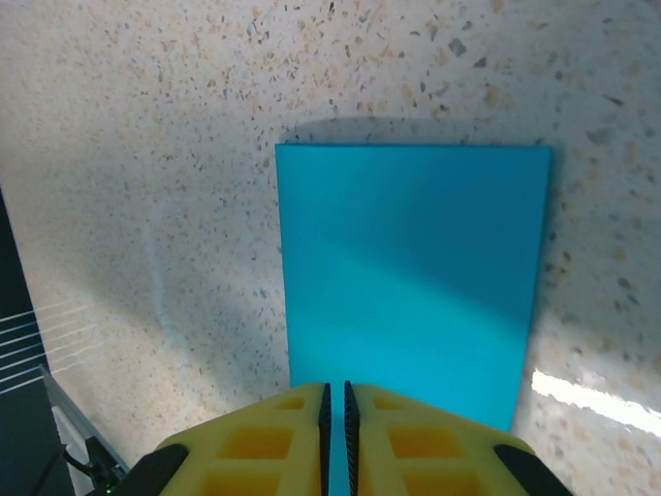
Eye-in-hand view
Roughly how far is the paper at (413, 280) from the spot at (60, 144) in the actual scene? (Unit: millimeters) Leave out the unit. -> 328
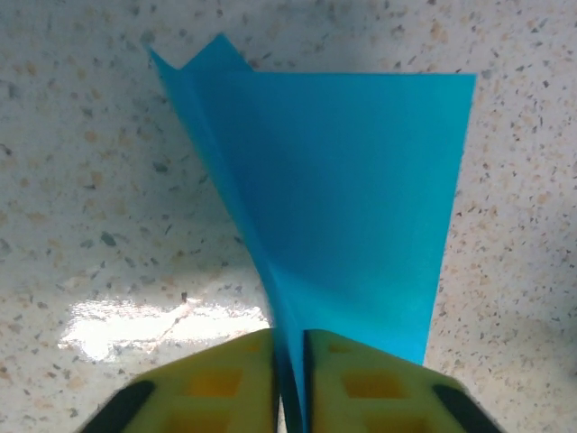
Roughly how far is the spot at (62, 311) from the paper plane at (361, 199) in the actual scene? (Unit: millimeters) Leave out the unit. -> 101
